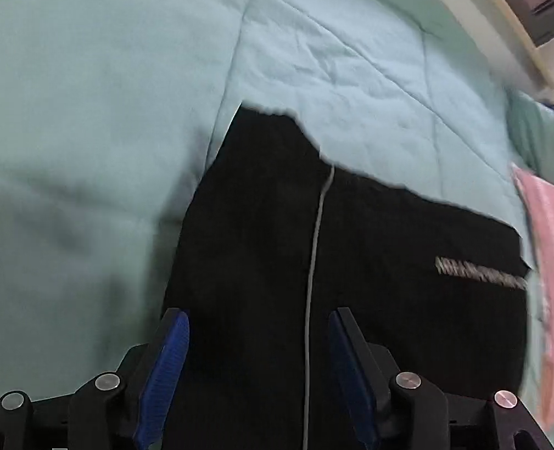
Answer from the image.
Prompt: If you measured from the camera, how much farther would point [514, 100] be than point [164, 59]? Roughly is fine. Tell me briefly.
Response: Depth-wise, point [514, 100] exceeds point [164, 59] by 458 mm.

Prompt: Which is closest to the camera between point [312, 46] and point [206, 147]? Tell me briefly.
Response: Between point [312, 46] and point [206, 147], the lens is nearest to point [206, 147].

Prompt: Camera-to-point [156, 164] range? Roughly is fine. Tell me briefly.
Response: From the lens, point [156, 164] is about 233 mm away.

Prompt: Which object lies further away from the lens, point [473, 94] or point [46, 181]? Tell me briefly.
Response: Out of point [473, 94] and point [46, 181], the one further from the camera is point [473, 94].

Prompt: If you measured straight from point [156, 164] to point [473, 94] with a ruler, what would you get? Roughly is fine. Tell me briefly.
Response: The direct distance between point [156, 164] and point [473, 94] works out to 745 mm.

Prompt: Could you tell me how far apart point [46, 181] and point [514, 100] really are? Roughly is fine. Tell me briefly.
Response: As the crow flies, point [46, 181] to point [514, 100] is 1010 mm.

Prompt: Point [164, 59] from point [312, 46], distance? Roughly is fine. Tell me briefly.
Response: The straight-line distance between point [164, 59] and point [312, 46] is 201 mm.

